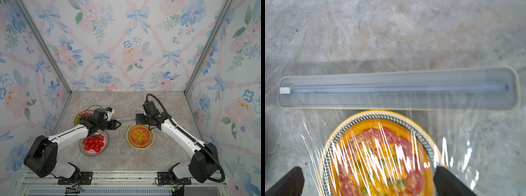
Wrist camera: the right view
I'm wondering how far the long cream box seen at 396,89 is from point 322,10.
A) 26.3 centimeters B) 14.7 centimeters
Answer: A)
Which lies at a shorter distance from the camera: point 360,67 or point 464,86?
A) point 464,86 B) point 360,67
Answer: A)
Distance of the long cream box seen at 396,89 from the lens?
A) 5.6 centimeters B) 20.7 centimeters C) 10.8 centimeters
Answer: B)
